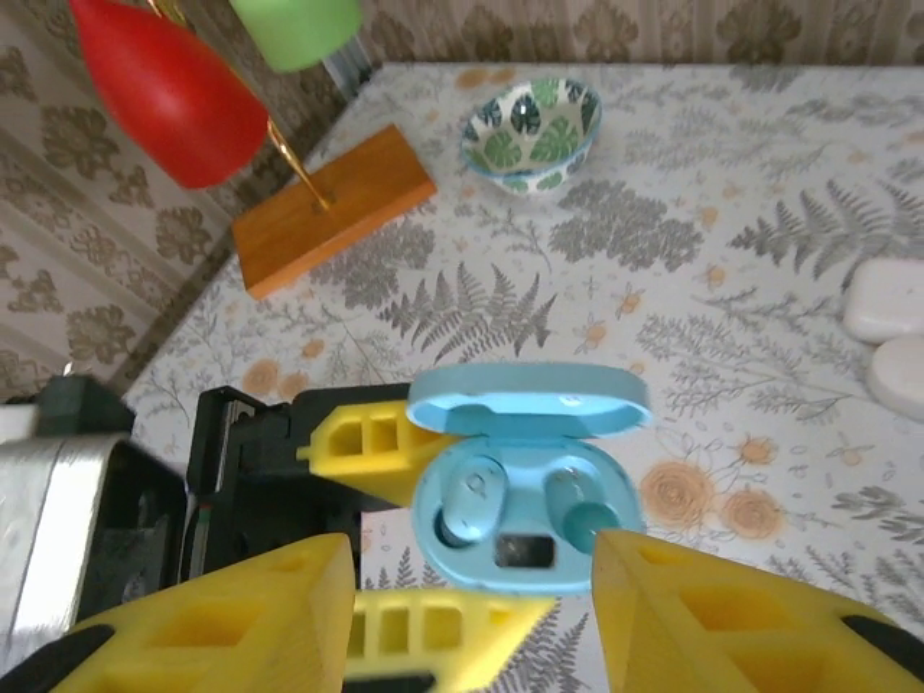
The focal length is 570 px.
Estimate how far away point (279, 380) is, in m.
0.499
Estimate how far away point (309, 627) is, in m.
0.071
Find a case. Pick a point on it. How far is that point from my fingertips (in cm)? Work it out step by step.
Where the fingertips would meet: at (473, 560), depth: about 9.3 cm
Case: at (511, 506), depth: about 14.6 cm
Ahead = object depth - fingertip depth = 14.6 - 9.3 = 5.3 cm
Right of the fingertips: about 1.1 cm
Down from the fingertips: about 0.6 cm
Total distance = sqrt(ahead^2 + right^2 + down^2) = sqrt(5.3^2 + 1.1^2 + 0.6^2) = 5.4 cm
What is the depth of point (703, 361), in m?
0.376
